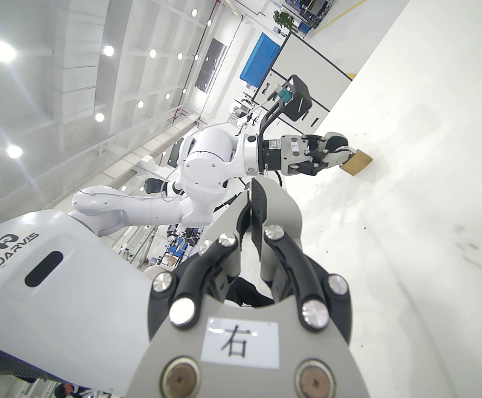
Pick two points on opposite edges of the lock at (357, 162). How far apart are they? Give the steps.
Real span ≈ 4.2 cm
Edges: (347, 172), (366, 154)
Apparent span = √((366 - 347)² + (172 - 154)²) = 26 px
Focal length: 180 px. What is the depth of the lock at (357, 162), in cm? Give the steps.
Depth = focal length × real span / apparent span = 180 × 4.2 / 26 = 29.1 cm
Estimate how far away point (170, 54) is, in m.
4.410
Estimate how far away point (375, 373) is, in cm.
16.2
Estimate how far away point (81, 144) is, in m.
3.547
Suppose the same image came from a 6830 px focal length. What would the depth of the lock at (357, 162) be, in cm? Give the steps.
Depth = focal length × real span / apparent span = 6830 × 4.2 / 26 = 1103.3 cm
